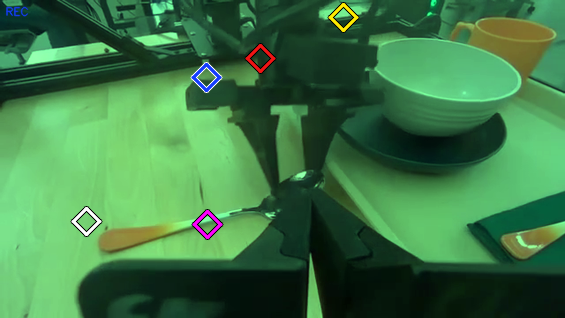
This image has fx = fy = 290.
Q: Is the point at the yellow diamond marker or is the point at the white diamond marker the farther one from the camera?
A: the point at the yellow diamond marker
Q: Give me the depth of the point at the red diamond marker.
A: 252 millimeters
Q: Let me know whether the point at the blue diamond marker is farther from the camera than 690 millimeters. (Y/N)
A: N
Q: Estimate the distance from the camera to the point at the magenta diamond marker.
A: 260 millimeters
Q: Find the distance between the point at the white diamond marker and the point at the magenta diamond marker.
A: 113 millimeters
